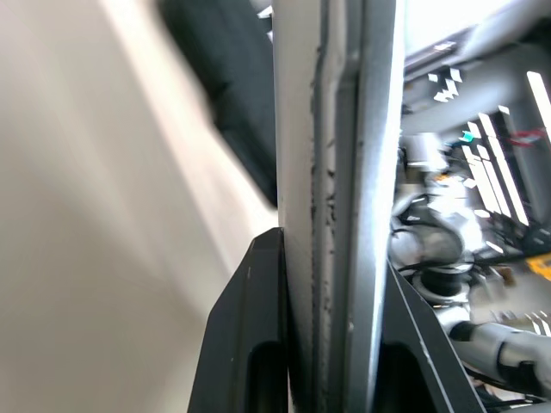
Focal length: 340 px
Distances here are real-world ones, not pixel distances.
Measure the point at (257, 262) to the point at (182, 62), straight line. about 33.8 cm
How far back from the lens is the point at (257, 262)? about 7.1 cm
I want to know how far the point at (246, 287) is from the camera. about 6.6 cm
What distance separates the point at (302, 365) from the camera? about 6.2 cm
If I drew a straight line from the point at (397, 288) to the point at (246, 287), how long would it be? about 3.1 cm
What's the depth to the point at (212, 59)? about 36.5 cm
